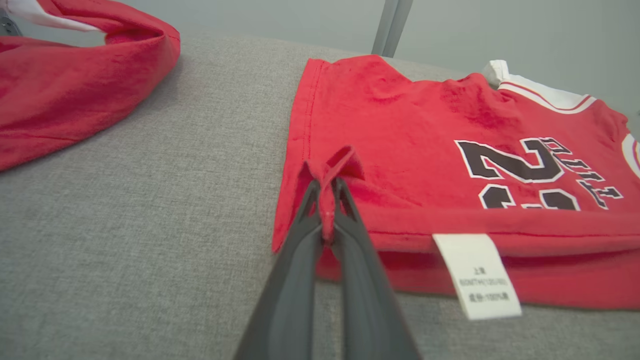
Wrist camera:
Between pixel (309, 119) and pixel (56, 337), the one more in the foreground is pixel (56, 337).
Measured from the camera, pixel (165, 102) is 0.198m away.
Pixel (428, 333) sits 0.119m from the camera.
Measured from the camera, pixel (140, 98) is 0.178m away.
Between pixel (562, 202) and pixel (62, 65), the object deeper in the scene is pixel (562, 202).
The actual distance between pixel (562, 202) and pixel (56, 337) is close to 0.312m.
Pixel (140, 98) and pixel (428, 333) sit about 0.239m from each other.
